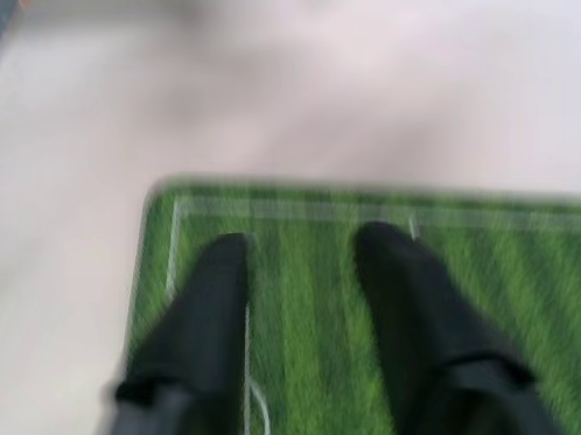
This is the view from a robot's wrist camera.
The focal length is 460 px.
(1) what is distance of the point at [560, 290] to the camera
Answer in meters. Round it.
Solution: 0.19
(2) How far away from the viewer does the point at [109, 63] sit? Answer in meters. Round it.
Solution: 0.24
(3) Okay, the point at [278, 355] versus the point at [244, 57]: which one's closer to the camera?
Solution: point at [278, 355]
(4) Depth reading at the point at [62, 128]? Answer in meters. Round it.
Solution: 0.21
